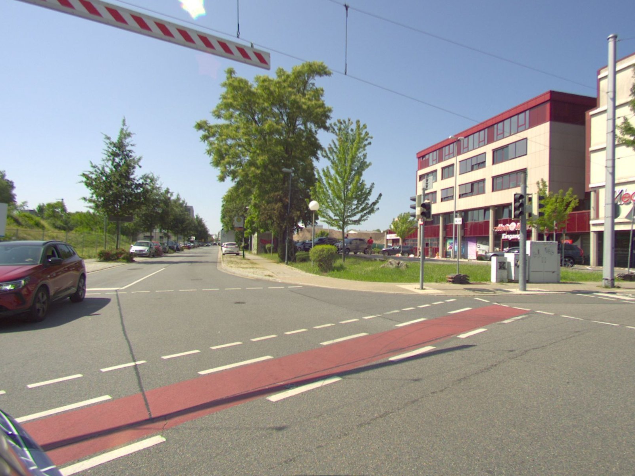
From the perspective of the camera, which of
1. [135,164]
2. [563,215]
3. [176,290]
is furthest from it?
[135,164]

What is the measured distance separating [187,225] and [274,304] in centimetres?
6632

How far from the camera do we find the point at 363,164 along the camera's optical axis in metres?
23.0

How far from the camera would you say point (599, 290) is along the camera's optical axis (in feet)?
44.6

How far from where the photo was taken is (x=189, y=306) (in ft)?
33.0

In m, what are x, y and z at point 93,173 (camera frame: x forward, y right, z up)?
(29.44, -16.36, 4.54)

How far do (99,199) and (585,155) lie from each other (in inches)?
1712

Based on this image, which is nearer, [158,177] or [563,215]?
[563,215]

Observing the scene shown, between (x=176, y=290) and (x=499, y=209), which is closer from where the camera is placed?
(x=176, y=290)

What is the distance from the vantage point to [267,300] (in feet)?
35.6

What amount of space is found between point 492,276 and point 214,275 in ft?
40.4

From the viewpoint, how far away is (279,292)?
12770 millimetres

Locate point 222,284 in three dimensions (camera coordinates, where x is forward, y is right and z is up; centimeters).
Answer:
(1503, -358, -171)

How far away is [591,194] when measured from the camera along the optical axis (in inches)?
1686

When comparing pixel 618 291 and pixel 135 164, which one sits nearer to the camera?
pixel 618 291

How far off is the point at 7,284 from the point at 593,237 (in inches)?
1736

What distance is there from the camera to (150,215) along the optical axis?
4348cm

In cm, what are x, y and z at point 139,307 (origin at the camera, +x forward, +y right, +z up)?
(979, -432, -164)

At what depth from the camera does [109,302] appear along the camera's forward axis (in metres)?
10.8

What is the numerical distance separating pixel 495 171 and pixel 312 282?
43854 mm

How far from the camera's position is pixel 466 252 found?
195ft

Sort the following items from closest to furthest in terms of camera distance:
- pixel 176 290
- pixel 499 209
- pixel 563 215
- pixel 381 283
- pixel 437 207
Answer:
pixel 176 290
pixel 381 283
pixel 563 215
pixel 499 209
pixel 437 207

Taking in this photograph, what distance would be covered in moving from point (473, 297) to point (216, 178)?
2040cm
